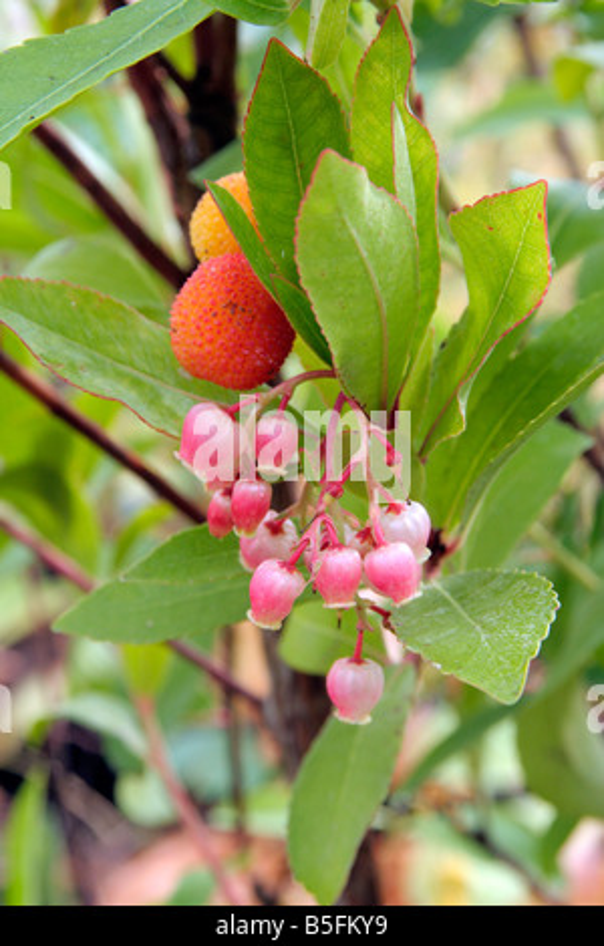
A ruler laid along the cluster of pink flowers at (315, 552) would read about 2 in.
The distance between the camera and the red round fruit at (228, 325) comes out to 8 in.
